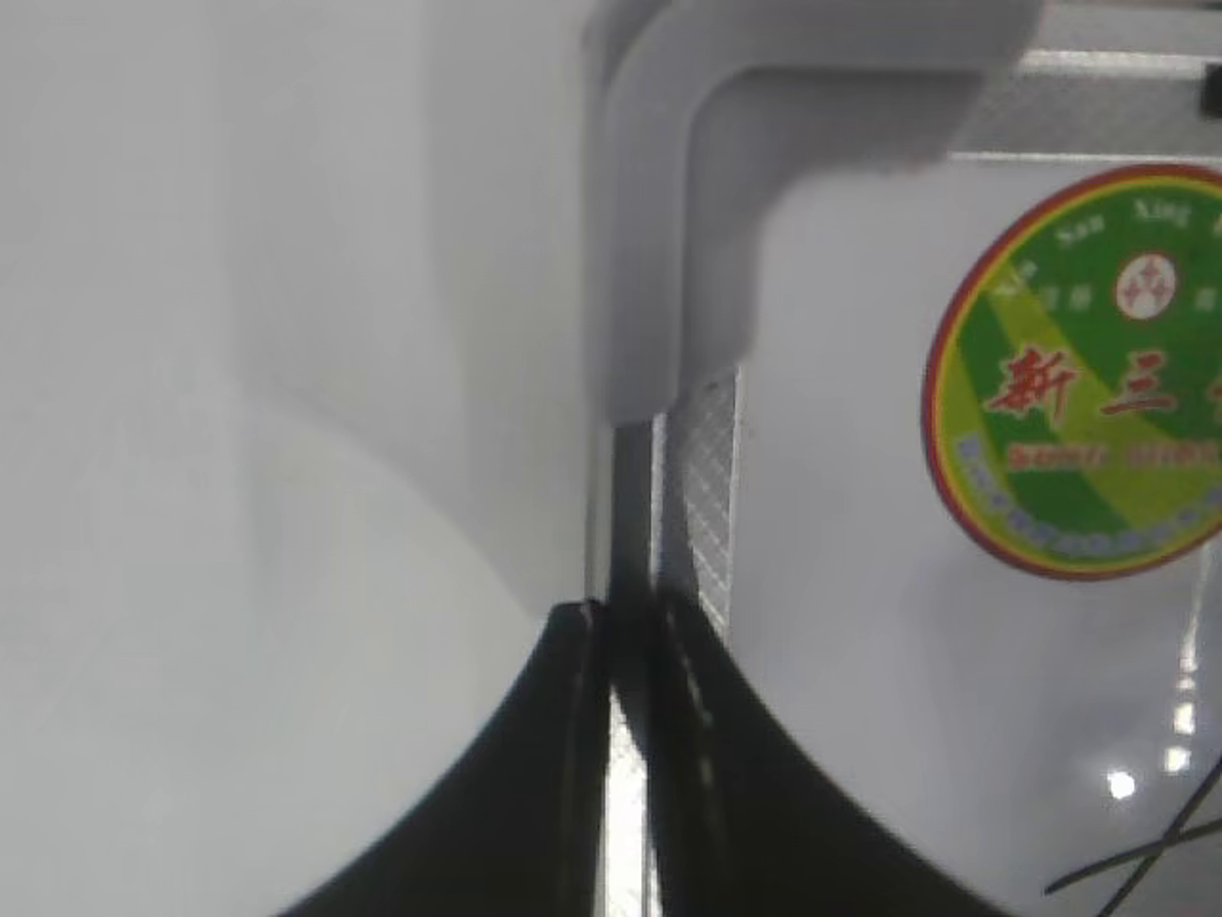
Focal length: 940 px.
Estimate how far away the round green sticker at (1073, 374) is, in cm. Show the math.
Physical span ≈ 5.3 cm
Edges: (1073, 188), (1073, 577)
Span in the image = 577 − 188 = 389 px
Distance = focal length × physical span / span in the image = 940 × 5.3 / 389 = 12.8 cm
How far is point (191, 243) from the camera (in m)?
0.107
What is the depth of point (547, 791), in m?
0.076
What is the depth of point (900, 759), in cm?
13.8
